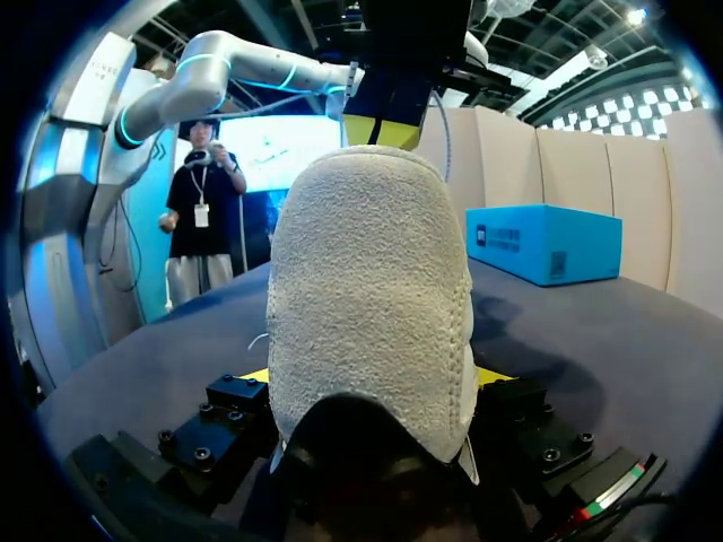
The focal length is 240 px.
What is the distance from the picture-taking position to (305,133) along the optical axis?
5.233 ft

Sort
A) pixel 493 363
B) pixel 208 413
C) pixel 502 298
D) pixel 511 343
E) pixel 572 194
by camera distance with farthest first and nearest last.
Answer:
pixel 572 194 → pixel 502 298 → pixel 511 343 → pixel 493 363 → pixel 208 413

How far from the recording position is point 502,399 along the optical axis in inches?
2.58

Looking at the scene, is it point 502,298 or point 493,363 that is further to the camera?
point 502,298

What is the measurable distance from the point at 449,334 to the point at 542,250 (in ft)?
1.254

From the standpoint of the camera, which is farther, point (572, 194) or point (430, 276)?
point (572, 194)

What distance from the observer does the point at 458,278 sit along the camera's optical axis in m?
0.071

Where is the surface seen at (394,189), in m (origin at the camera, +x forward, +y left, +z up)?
(0.068, -0.005, 0.027)

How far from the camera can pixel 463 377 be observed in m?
0.064

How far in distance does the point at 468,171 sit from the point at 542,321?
1.746 m

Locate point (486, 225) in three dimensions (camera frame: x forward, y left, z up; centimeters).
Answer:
(53.7, -27.0, 13.1)

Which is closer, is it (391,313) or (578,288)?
(391,313)

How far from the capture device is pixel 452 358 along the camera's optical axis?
0.062 meters

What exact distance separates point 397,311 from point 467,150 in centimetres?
196.9

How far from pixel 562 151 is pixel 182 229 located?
2959mm

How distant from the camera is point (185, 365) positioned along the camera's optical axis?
157mm

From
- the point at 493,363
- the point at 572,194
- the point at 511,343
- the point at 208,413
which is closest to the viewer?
the point at 208,413

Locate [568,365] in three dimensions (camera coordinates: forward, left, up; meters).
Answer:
(0.138, -0.156, -0.071)

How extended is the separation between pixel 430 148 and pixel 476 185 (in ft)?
1.534

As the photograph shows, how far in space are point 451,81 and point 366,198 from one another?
121 millimetres

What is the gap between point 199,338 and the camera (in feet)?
0.691

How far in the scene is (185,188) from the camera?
0.868 m

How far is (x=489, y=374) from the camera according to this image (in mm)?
151
